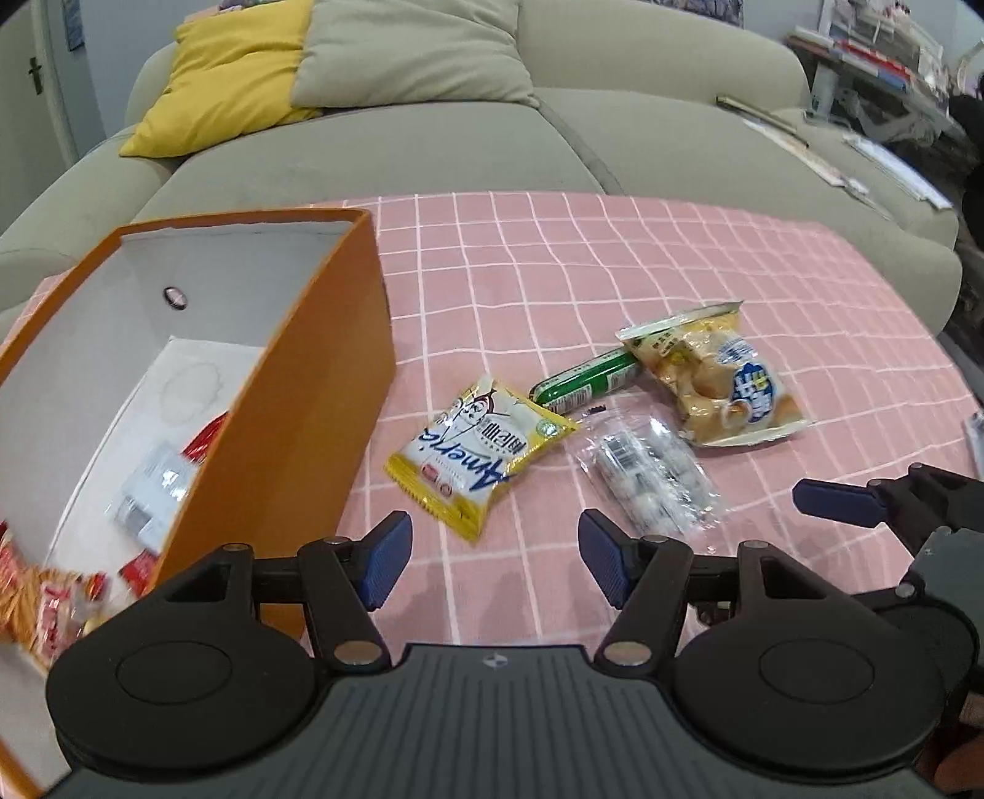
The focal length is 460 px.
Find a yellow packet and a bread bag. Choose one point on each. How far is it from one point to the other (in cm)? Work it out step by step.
Yellow packet: at (480, 448), depth ~ 24.1 cm
Bread bag: at (720, 381), depth ~ 25.1 cm
Offset across the image ~ 14.7 cm
Depth offset = 25.1 - 24.1 = 1.0 cm
Straight-line distance = sqrt(offset across the image**2 + depth offset**2) = sqrt(14.7**2 + 1.0**2) = 14.7 cm
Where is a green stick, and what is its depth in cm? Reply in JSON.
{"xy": [584, 381], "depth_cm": 27.3}
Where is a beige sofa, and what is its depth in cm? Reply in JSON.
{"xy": [430, 153], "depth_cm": 53.4}
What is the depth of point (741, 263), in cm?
40.2
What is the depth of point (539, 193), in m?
0.459
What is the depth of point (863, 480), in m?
0.246
